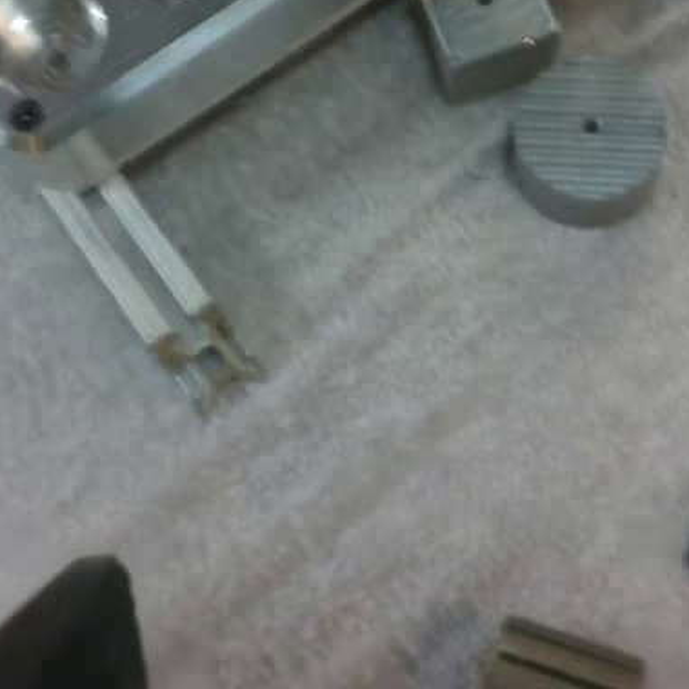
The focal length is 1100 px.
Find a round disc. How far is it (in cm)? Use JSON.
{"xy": [591, 144], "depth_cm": 35.7}
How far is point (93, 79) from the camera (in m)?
0.342
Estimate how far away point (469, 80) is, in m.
0.380
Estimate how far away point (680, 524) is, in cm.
34.5
